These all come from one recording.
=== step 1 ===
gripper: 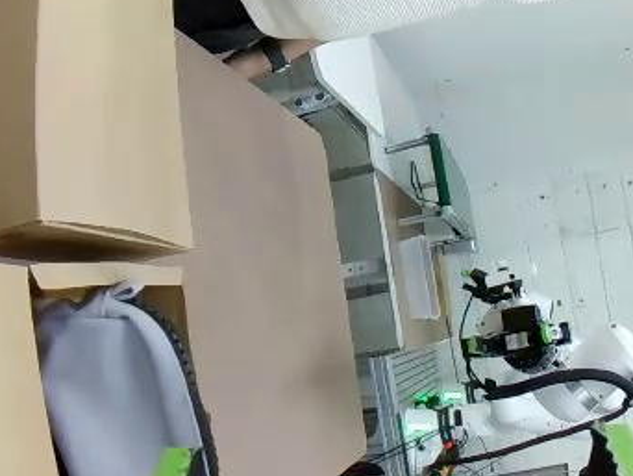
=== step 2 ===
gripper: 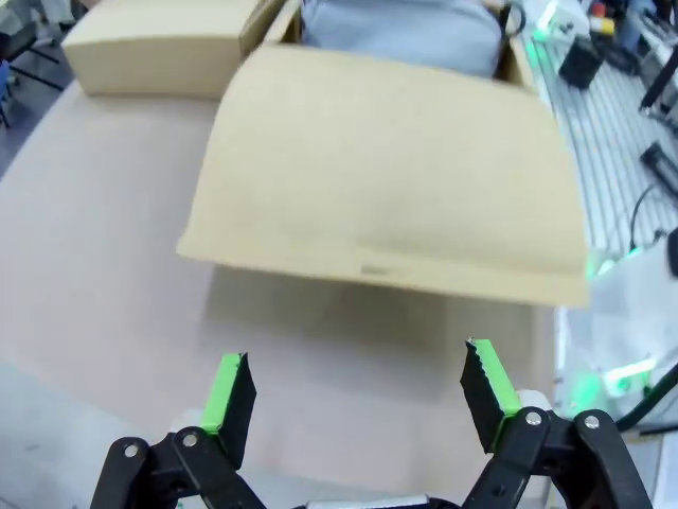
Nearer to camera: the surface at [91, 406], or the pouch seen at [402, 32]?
the surface at [91, 406]
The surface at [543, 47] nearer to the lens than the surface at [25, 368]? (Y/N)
N
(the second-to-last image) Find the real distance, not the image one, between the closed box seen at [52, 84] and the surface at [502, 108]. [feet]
~10.9 feet
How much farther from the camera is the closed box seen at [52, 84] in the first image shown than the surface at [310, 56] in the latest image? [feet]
0.4 feet
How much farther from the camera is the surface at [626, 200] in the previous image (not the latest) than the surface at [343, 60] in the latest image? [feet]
9.4 feet
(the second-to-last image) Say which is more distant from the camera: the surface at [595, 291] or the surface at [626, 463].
the surface at [595, 291]
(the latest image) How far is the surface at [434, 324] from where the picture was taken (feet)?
~0.9 feet
